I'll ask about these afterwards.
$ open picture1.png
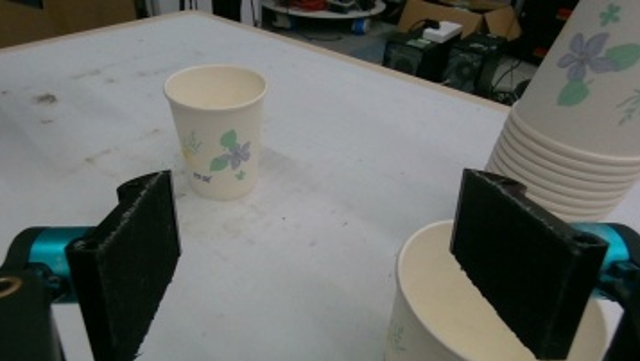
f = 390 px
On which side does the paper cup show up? left
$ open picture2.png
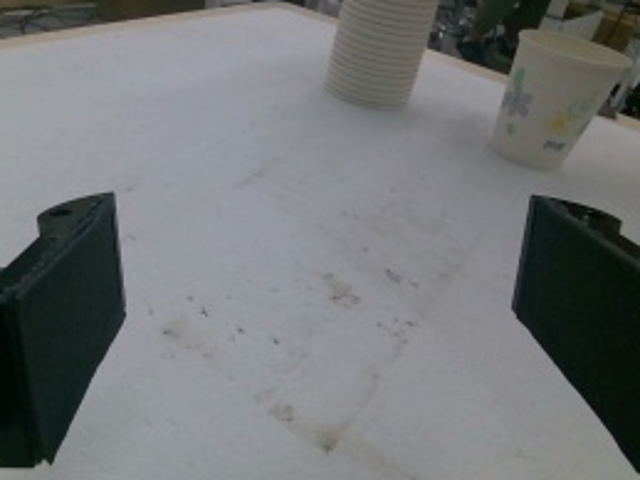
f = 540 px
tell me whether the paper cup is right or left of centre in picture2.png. right
